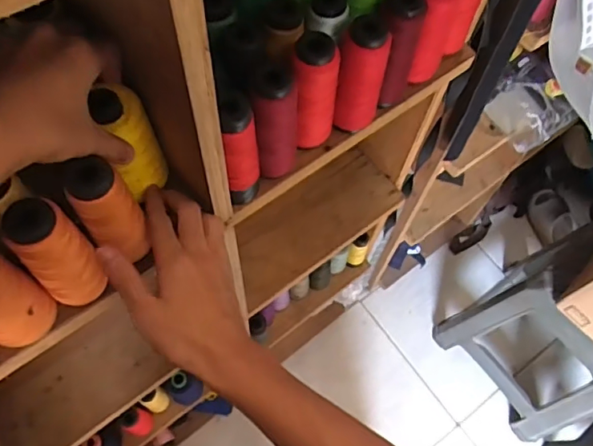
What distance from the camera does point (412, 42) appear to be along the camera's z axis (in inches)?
17.73

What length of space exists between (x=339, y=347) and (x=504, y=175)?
612 mm

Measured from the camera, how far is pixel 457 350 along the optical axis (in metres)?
1.381

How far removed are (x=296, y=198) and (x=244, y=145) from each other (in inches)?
16.29

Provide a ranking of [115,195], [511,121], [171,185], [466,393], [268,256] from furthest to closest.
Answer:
[466,393]
[511,121]
[268,256]
[171,185]
[115,195]

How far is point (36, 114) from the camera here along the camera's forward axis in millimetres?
274

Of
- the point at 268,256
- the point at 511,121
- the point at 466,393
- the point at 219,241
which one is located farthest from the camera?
the point at 466,393

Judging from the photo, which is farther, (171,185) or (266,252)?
(266,252)

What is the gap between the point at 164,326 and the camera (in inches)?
14.28

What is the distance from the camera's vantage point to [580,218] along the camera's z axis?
1.498 m

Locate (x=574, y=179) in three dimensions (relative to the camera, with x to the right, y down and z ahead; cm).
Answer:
(81.8, -12.8, 152.7)

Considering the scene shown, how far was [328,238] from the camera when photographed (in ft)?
2.605

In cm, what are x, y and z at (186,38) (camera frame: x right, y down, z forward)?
(-5.5, -9.2, 26.0)

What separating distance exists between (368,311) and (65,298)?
111.1 centimetres

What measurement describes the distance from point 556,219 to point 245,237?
3.598 ft

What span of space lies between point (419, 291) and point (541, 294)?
475 millimetres

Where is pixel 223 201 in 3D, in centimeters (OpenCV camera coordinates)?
(-5.9, -1.7, 42.3)

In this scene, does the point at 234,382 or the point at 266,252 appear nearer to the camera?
the point at 234,382

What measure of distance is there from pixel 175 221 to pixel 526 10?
43.3cm

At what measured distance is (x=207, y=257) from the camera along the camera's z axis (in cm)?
39.0

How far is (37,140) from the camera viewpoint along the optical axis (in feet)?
0.916

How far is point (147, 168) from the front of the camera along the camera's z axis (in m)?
0.417

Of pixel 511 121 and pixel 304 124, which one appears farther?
pixel 511 121
